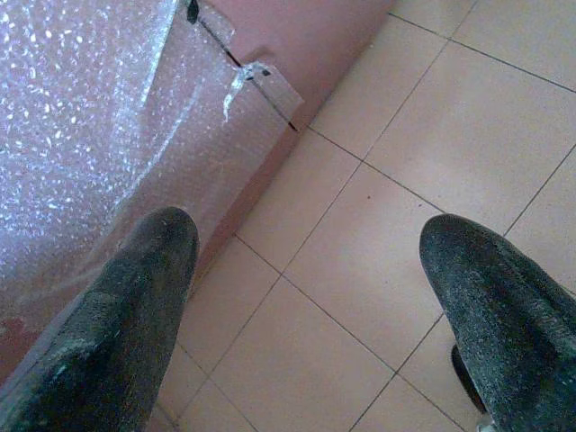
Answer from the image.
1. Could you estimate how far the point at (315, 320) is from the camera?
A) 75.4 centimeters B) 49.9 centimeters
A
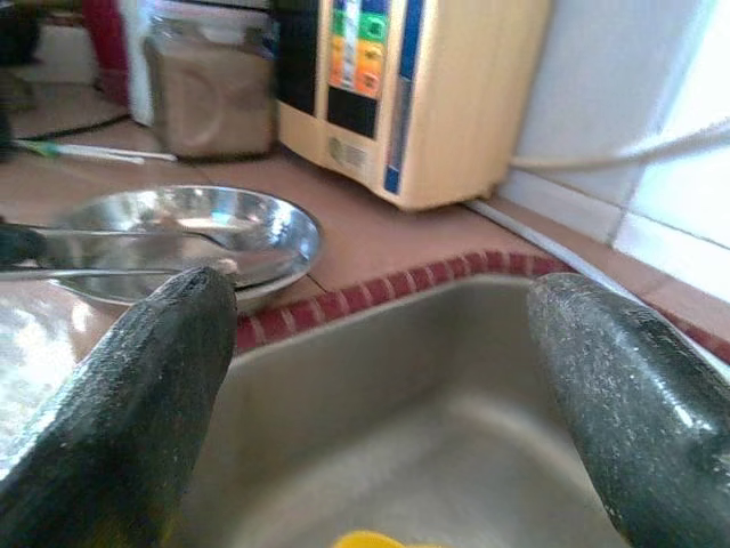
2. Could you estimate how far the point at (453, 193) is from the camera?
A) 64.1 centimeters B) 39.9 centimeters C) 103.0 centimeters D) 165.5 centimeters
B
